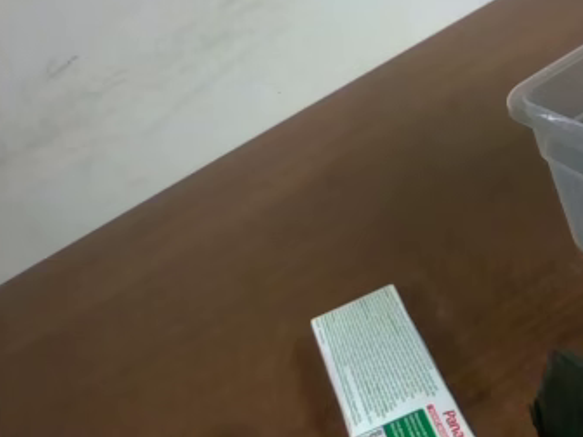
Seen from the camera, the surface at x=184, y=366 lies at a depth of 38.7 cm.
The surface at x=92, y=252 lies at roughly 59.2 cm from the camera.
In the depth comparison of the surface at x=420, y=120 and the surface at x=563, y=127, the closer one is the surface at x=563, y=127.
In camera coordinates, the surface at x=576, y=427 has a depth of 8.7 cm.
